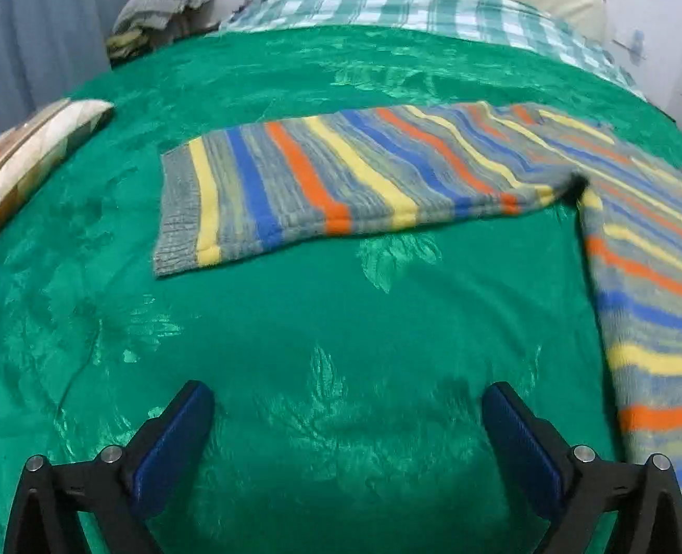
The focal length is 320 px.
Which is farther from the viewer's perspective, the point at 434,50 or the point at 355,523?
the point at 434,50

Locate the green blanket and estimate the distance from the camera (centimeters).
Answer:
(300, 343), 10.7 centimeters

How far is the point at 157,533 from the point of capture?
6.4 centimetres

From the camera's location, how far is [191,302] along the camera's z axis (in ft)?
0.386

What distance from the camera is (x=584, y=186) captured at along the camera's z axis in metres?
0.136

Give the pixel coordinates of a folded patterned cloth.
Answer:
[23,151]

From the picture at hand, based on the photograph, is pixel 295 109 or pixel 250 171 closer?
pixel 250 171

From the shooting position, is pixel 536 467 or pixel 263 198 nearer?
pixel 536 467

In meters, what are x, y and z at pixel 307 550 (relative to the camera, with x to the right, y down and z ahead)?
(-0.010, 0.077, 0.066)

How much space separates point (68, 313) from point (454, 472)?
0.582 ft

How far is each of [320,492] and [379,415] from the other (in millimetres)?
30

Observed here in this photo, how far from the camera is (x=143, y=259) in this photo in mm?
134

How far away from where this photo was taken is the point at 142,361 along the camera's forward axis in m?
0.102

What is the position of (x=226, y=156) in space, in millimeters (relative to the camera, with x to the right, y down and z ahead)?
(-69, -73, 175)

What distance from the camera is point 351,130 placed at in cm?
19.0

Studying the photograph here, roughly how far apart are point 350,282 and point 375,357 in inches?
1.27

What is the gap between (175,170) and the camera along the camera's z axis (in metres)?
0.172

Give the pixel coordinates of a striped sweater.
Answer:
(674, 281)

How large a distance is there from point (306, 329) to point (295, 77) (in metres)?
0.292

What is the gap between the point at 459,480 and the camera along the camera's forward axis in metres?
0.078
